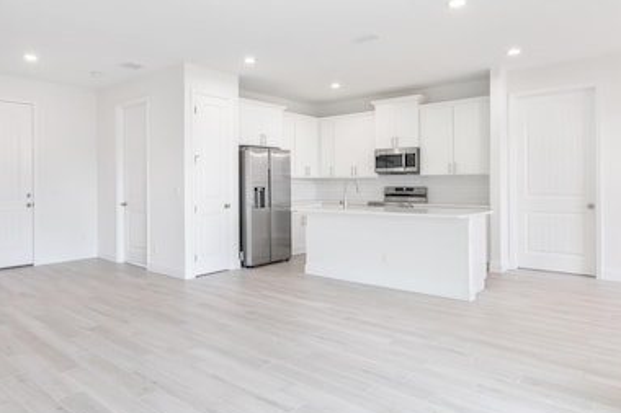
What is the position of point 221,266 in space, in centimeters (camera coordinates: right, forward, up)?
(-124, 603, -81)

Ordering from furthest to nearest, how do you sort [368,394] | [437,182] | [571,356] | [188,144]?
[437,182] > [188,144] > [571,356] > [368,394]

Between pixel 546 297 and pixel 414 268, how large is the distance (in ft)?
4.32

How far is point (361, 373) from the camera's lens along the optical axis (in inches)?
115

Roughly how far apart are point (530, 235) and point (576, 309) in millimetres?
1993

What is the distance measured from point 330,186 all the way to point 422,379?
577 cm

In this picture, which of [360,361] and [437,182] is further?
[437,182]

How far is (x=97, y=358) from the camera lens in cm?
302

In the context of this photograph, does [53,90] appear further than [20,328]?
Yes

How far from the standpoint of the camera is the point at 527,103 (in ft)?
20.3

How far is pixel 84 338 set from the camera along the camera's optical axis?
3.39 meters

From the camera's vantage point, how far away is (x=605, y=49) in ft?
17.4

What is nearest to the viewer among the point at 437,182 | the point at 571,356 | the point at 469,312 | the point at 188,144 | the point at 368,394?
the point at 368,394

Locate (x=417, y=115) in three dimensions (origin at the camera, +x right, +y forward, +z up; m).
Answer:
(1.61, 6.95, 1.43)

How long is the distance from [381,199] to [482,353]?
15.3 ft

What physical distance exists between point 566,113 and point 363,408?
5.08 meters

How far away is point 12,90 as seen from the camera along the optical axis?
576 centimetres

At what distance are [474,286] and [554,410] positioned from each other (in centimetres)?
232

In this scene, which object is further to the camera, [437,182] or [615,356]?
[437,182]

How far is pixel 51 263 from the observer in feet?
20.6

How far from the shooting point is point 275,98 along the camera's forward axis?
7.78 m

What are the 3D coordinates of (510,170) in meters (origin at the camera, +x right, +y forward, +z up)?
(2.67, 6.28, 0.51)

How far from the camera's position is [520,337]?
12.0ft
